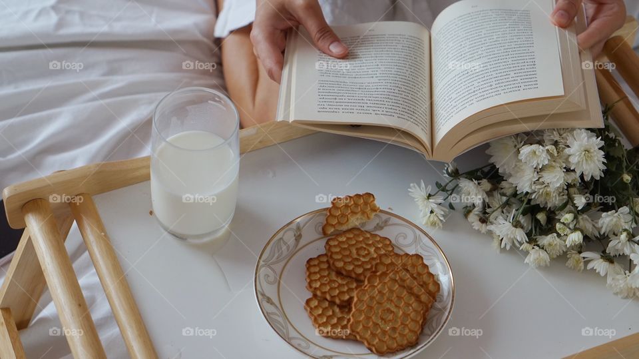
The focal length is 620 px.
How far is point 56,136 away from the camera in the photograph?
112 cm

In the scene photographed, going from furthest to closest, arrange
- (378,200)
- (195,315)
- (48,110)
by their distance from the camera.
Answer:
(48,110), (378,200), (195,315)

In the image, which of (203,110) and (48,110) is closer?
(203,110)

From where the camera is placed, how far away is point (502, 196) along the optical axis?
3.01 ft

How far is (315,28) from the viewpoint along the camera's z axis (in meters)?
1.00

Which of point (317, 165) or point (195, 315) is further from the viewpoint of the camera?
point (317, 165)

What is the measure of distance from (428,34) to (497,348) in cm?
52

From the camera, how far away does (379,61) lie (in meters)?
0.98

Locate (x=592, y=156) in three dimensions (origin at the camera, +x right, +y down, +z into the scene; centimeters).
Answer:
(37, -3, 84)

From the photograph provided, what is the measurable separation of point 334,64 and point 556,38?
1.12 feet

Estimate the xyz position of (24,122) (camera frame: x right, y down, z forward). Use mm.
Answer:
(-535, -103, 1118)

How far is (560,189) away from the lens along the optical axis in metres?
0.86

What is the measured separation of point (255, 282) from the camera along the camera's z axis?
0.79 meters

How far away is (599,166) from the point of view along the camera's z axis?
0.84 meters

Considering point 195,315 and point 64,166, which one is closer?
point 195,315

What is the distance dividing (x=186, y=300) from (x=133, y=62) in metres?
0.60

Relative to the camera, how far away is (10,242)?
3.63 feet

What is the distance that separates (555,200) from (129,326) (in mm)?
596

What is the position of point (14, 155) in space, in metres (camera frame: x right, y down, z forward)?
(-0.54, -0.04, 1.09)

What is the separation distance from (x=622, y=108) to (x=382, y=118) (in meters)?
0.43

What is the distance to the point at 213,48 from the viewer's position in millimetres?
1315

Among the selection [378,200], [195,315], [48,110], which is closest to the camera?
[195,315]

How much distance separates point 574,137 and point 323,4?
22.4 inches
